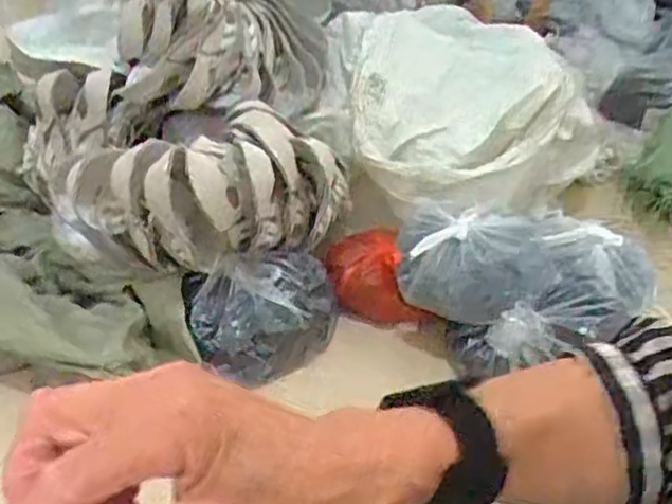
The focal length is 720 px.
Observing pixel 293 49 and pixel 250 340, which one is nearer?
pixel 250 340

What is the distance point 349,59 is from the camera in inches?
53.85

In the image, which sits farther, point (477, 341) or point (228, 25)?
point (228, 25)

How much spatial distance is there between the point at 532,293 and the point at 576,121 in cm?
38.3

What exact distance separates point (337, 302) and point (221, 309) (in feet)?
0.614

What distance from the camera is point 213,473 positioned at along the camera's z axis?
23.8 cm

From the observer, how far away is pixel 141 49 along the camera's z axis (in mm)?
1303

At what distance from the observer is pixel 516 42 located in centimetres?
117.0

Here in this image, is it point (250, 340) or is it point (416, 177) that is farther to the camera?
point (416, 177)

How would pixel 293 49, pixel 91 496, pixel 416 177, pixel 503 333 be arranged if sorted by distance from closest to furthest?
pixel 91 496
pixel 503 333
pixel 416 177
pixel 293 49

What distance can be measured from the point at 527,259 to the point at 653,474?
0.718 meters

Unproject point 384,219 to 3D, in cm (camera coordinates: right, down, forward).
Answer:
(8.2, -5.4, 121.9)

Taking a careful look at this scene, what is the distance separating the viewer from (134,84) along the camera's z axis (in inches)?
47.36

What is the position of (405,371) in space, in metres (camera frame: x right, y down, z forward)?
(0.111, 0.188, 1.141)

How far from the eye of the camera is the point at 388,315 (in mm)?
1134

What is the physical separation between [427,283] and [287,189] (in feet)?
0.822

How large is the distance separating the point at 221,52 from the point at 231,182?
1.053 feet

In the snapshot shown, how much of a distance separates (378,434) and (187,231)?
75.9 centimetres

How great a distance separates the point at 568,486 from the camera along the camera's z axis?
327 mm

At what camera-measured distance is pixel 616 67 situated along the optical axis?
5.814ft

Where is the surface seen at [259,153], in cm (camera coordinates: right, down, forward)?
(-10.7, -14.0, 103.5)

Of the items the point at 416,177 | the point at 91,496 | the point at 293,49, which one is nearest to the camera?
the point at 91,496

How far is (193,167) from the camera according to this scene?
0.989 metres
